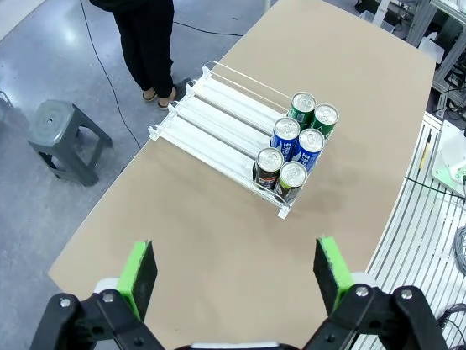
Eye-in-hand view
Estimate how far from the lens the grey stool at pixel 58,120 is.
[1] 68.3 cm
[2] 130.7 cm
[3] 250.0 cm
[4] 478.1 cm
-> 2
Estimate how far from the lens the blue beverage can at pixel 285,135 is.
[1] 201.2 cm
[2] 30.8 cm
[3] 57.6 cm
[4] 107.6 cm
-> 3
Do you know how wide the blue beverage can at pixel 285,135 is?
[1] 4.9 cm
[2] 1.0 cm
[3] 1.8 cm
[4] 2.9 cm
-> 1
